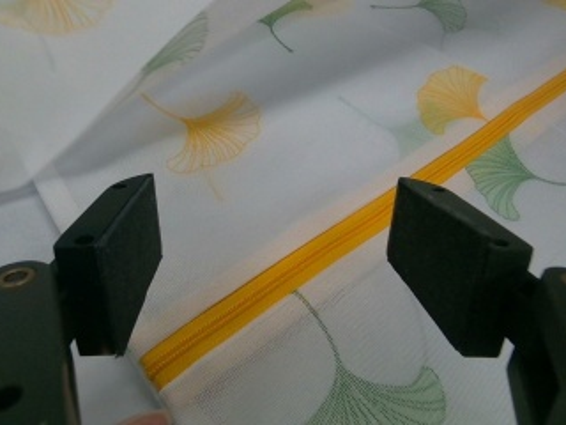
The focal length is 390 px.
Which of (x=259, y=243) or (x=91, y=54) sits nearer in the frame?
(x=259, y=243)

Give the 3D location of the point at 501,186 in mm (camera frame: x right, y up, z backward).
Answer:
(98, 11, -181)

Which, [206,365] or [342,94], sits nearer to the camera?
[206,365]

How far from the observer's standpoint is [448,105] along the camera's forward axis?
0.21 m

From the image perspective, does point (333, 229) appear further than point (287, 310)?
Yes

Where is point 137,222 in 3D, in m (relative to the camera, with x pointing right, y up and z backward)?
(-0.033, -0.002, -0.084)

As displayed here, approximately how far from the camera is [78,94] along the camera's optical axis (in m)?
0.18

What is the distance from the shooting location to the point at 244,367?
0.12m

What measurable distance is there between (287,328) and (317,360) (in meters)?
0.01

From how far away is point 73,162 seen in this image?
0.16 metres

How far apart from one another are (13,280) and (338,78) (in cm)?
18.3

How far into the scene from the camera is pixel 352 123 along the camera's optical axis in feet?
0.63

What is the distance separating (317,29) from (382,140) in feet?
0.30

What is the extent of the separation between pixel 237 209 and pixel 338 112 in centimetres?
7.7

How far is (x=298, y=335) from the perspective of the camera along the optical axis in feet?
0.43

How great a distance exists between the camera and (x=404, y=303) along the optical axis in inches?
5.69

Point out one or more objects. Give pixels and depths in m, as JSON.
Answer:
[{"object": "yellow zipper", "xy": [368, 220], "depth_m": 0.163}]

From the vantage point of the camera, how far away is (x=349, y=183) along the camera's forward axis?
0.17m
